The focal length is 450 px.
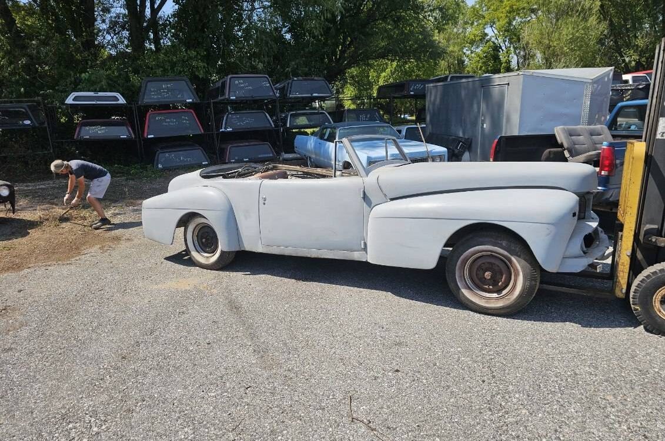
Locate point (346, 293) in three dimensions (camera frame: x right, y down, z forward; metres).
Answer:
(0.14, 0.72, 4.45)

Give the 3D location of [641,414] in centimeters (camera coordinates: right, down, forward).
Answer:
(174, 109, 254)

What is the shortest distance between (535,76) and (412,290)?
7875mm

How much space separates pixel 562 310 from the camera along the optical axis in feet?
12.7

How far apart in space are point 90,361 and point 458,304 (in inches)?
120

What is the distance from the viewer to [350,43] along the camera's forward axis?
65.3 feet

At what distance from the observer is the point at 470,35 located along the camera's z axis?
121 feet

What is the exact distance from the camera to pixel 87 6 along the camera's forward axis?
1462 centimetres

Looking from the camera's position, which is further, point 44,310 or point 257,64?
point 257,64

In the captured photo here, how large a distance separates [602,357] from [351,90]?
26317 millimetres

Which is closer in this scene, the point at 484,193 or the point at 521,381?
the point at 521,381

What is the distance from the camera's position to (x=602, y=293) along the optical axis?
3.66 metres

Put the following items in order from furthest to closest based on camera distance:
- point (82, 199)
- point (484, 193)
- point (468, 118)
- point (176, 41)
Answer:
point (176, 41) → point (468, 118) → point (82, 199) → point (484, 193)

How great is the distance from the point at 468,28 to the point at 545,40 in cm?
1905

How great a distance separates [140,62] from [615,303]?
15.0m

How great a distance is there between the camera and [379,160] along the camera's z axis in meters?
4.96

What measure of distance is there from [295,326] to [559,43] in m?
21.7

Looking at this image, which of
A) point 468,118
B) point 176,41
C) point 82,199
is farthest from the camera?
point 176,41

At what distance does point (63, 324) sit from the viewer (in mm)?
3982

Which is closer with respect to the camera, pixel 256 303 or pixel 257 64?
pixel 256 303

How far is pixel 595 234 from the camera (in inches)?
161

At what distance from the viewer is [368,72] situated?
27703 mm

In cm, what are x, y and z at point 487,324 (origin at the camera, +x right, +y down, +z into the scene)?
(127, 85, 369)
